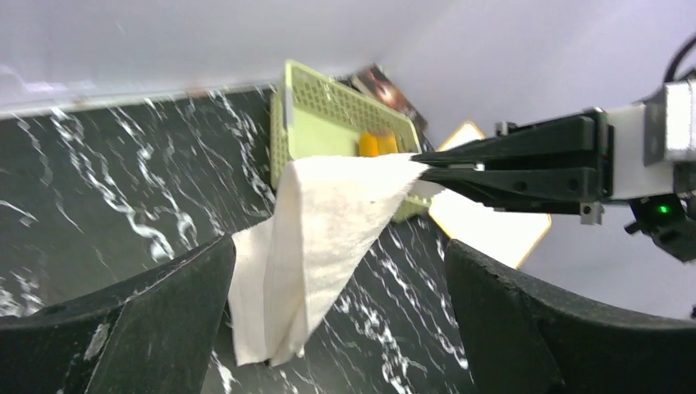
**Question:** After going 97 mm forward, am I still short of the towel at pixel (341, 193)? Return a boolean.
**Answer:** False

